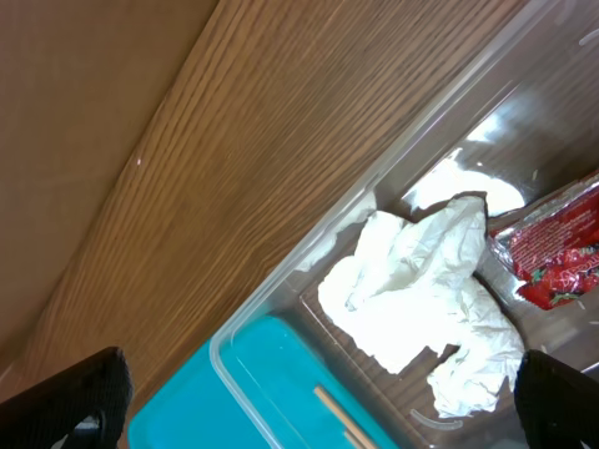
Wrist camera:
how far is the red snack wrapper at (587, 230) off the gripper centerline, left or right? I need it in centimetres.
Roughly 14.0 centimeters right for the red snack wrapper at (587, 230).

Compute the distance between the fingertips and the white napkin at (403, 298). I need it in centimetres.
It measures 17.4 centimeters.

what's the forward distance to the red snack wrapper at (587, 230) from the fingertips along the tool axis
I need it in centimetres.
The red snack wrapper at (587, 230) is 12.1 centimeters ahead.

